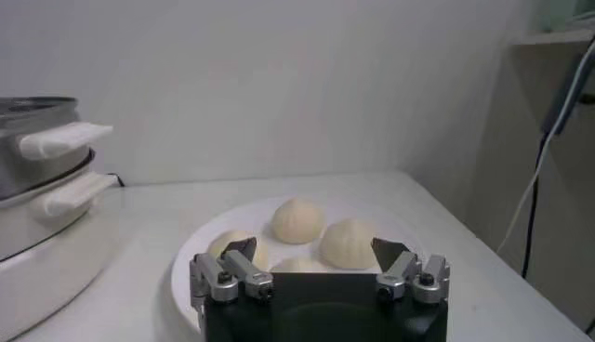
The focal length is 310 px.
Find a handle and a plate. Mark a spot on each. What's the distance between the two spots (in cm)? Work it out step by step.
Handle: at (48, 144), depth ≈ 27.5 cm
Plate: at (248, 217), depth ≈ 49.4 cm
Gap across the image ≈ 17.6 cm
Depth gap = 49.4 - 27.5 = 21.9 cm
Total distance = √(gap across the image² + depth gap²) = √(17.6² + 21.9²) = 28.1 cm
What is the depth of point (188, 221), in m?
0.522
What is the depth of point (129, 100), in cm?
61.2
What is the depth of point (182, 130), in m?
0.639
